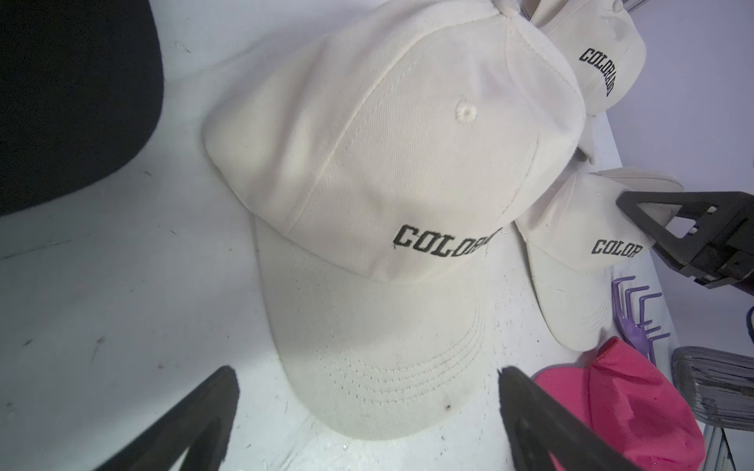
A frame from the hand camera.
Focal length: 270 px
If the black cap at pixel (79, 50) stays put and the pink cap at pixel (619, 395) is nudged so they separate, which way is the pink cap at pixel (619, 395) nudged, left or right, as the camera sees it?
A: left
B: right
B: right
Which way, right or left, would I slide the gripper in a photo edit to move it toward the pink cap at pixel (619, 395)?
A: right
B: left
A: right
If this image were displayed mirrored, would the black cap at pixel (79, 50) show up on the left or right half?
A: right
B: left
A: right
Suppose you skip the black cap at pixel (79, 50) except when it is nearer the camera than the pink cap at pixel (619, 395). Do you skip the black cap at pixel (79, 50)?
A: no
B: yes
A: no
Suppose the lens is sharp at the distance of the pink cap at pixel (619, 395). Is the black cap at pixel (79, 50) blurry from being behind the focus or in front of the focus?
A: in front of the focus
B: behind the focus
A: in front of the focus
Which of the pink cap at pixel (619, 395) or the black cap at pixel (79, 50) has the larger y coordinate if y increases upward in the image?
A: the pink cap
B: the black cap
B: the black cap
